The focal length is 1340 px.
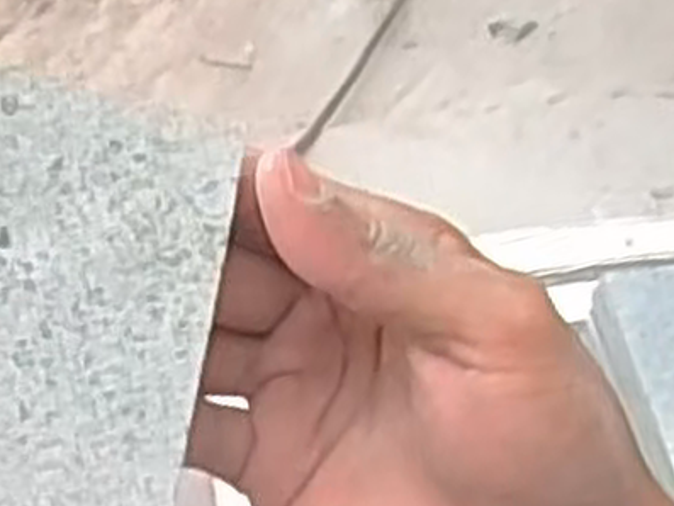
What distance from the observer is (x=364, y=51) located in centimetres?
100.9

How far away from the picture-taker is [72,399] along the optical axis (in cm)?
25.6

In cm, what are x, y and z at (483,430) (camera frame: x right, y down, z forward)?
(2.9, 3.6, 27.0)

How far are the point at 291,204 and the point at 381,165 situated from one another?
1.961 ft

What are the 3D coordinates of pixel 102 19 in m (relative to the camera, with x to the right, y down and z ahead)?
(-0.183, -0.181, 1.042)

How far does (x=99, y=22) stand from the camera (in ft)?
3.411

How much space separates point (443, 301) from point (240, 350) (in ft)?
0.192

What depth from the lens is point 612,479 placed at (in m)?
0.281

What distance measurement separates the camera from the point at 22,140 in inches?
10.28

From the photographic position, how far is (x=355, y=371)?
31.1 centimetres

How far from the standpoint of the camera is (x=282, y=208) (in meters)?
0.261

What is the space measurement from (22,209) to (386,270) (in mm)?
72

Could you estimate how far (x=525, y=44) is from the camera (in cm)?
99.9

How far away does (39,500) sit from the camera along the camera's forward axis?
0.252m

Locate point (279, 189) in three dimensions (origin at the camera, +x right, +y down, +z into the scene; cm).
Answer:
(-1.1, -1.2, 26.1)
